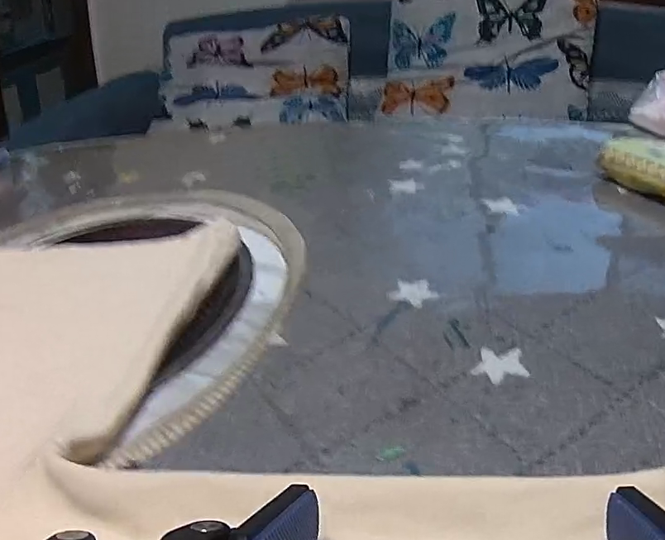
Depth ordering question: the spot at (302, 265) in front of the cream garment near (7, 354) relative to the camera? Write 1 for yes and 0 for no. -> 0
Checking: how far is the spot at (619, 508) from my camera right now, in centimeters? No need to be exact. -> 11 centimeters.
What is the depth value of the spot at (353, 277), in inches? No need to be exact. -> 13 inches.
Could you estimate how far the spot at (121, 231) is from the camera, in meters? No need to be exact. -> 0.42 meters.
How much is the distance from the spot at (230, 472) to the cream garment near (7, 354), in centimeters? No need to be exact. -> 16 centimeters.
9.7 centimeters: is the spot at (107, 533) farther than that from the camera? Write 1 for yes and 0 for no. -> 1
